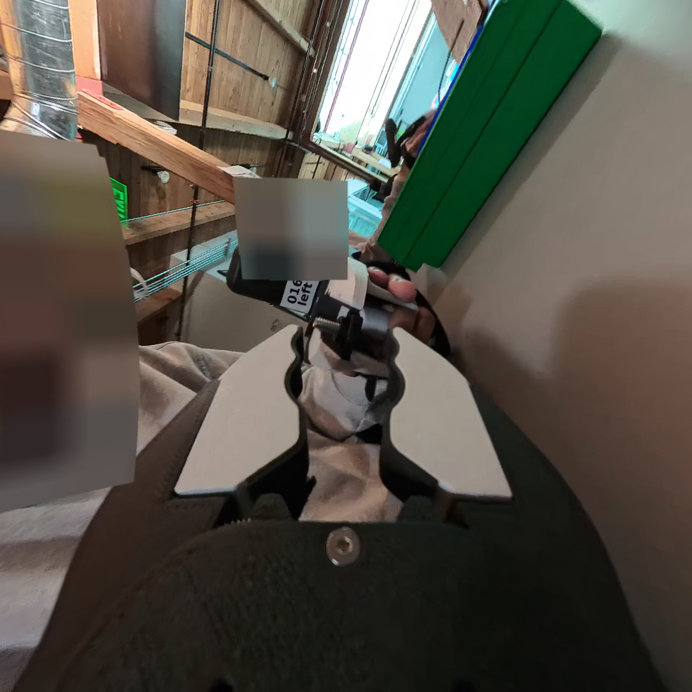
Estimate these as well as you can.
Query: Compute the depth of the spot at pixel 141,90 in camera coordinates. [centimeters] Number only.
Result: 189
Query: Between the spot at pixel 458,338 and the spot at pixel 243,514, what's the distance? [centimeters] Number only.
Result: 23
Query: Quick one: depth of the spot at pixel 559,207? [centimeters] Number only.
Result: 20
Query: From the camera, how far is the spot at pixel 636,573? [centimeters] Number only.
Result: 8
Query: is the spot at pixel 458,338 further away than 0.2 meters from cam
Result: Yes
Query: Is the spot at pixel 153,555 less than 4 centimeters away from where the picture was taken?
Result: No
